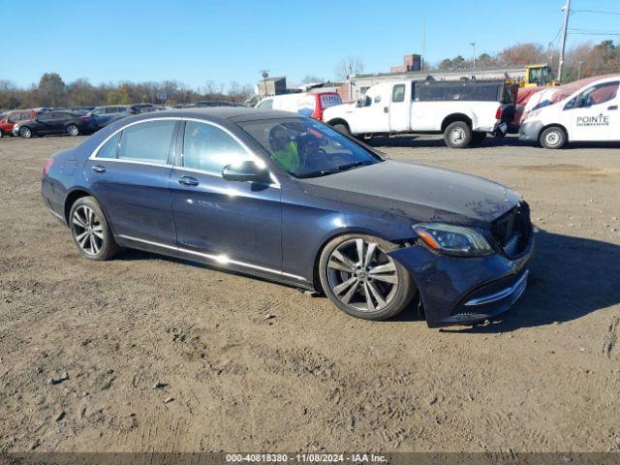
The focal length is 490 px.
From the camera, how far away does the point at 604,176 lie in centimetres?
900

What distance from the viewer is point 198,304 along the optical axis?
4062mm

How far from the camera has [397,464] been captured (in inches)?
90.4

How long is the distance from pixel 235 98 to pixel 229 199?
7948 cm

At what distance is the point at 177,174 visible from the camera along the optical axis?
4324 mm

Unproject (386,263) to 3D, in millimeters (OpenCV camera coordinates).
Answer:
(537, 222, 3438)

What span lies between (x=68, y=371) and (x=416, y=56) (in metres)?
79.0

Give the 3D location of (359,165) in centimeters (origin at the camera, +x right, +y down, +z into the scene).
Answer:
(46, -62, 445)

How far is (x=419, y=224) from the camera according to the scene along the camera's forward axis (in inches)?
131

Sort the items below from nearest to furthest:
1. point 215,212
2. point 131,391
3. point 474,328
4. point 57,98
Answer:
point 131,391 → point 474,328 → point 215,212 → point 57,98

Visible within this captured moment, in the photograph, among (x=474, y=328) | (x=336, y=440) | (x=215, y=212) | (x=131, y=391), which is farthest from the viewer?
(x=215, y=212)

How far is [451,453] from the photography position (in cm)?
235

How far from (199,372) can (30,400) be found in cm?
97

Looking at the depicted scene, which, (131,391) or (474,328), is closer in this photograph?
(131,391)

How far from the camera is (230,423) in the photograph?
2.61 m

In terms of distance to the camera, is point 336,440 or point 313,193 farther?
point 313,193

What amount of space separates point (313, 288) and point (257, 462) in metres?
1.66

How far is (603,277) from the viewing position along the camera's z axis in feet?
13.9

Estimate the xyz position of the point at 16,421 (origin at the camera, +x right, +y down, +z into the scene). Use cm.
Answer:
(-161, 104, 267)

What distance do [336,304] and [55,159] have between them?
379 centimetres

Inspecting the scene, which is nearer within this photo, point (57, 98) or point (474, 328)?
point (474, 328)

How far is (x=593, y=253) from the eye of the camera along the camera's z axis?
4844 mm

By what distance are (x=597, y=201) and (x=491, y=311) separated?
15.7 ft
